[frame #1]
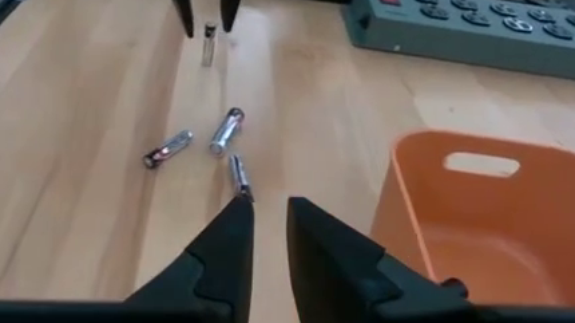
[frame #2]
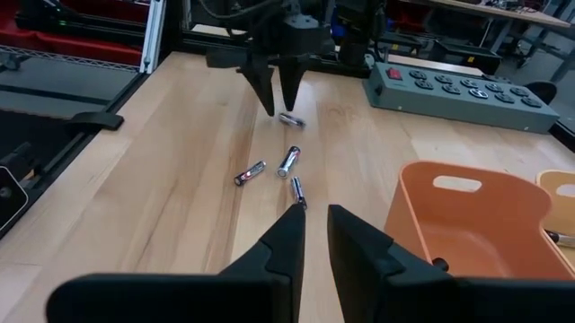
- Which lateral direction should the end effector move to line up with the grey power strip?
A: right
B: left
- A
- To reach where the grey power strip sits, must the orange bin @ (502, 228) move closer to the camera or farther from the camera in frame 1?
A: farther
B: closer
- A
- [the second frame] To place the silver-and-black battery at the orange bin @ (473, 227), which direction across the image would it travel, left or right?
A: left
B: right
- B
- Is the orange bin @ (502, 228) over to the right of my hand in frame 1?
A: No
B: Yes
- B
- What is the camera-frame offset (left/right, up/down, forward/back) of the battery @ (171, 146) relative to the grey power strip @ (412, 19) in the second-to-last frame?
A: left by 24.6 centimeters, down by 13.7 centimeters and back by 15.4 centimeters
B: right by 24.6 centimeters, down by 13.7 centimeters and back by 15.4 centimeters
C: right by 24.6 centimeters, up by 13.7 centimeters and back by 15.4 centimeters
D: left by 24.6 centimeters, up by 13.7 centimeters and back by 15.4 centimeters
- A
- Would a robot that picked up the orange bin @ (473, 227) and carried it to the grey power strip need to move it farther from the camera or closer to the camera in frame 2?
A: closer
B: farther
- B
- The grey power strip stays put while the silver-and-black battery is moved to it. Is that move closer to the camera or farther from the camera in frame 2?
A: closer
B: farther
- B
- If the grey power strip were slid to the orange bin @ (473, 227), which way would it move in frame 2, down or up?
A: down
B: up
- A
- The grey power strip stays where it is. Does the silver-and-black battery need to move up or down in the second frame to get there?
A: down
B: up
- B
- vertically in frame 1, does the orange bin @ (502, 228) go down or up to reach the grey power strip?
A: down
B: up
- B
